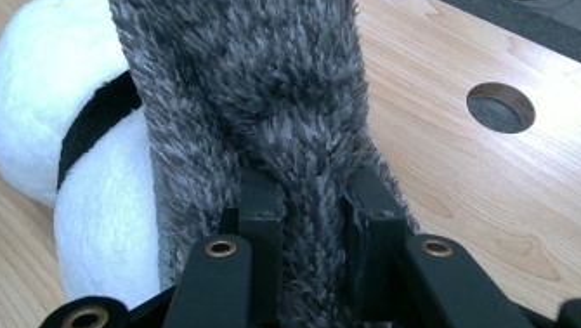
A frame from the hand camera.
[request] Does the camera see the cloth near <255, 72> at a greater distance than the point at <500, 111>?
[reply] no
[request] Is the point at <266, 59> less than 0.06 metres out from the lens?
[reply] no
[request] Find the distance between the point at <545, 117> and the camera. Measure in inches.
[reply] 11.4 inches
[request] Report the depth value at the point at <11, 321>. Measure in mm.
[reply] 208 millimetres
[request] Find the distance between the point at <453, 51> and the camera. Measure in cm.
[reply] 32.3 centimetres
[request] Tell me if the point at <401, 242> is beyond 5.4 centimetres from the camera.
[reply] yes
